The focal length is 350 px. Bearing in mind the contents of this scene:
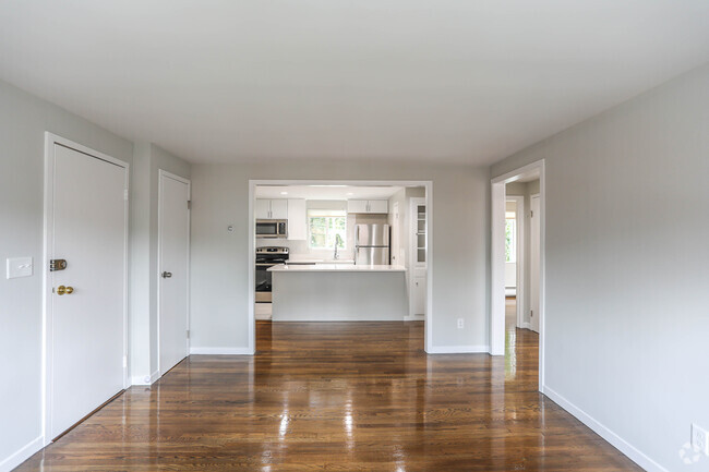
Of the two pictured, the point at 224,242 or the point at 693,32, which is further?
the point at 224,242

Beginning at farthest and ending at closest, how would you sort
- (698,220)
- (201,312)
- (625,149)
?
(201,312)
(625,149)
(698,220)

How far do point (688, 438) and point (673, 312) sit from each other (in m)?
0.66

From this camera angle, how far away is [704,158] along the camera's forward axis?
70.3 inches

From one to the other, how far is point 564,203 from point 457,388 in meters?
1.86

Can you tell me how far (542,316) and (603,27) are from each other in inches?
92.9

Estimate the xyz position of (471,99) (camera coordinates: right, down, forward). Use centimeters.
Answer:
(75, -87, 224)

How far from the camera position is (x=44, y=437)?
7.43ft

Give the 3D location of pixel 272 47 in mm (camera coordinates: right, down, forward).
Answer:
(-385, -883, 1637)

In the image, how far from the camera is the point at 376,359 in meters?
3.97

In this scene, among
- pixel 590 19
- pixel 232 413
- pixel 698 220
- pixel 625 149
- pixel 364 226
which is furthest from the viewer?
pixel 364 226

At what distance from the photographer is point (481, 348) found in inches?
167

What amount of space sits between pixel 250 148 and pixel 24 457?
277 cm

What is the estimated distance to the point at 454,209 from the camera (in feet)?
13.9

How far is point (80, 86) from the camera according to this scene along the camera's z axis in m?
2.06

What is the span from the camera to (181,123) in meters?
2.74

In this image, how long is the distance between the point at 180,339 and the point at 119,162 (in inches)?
77.6

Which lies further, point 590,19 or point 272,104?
point 272,104

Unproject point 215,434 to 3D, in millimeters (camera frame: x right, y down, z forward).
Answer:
(-965, 1377, 2426)

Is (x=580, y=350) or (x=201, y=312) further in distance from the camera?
(x=201, y=312)

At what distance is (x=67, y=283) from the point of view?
2439mm

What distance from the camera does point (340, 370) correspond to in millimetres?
3641

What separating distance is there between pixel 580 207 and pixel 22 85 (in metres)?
3.77
